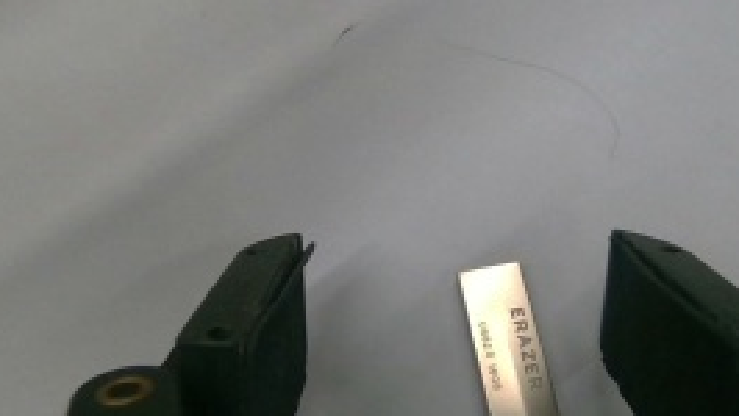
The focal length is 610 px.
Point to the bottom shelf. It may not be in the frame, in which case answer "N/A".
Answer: N/A
Give the pixel coordinates of a white table. It may not be in the frame, in which case answer "N/A".
Answer: (84, 120)
depth of the surface at (609, 367)
Answer: approximately 10.6 cm
